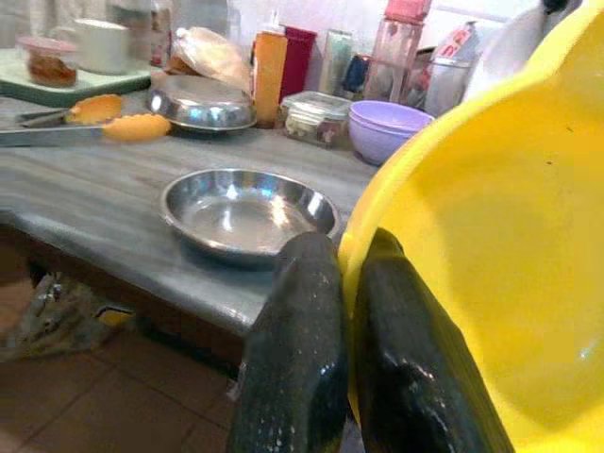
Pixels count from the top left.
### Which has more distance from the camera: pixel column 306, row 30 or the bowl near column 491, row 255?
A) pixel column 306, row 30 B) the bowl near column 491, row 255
A

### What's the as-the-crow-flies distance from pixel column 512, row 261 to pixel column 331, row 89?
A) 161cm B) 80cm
B

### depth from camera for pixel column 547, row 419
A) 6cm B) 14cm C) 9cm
B

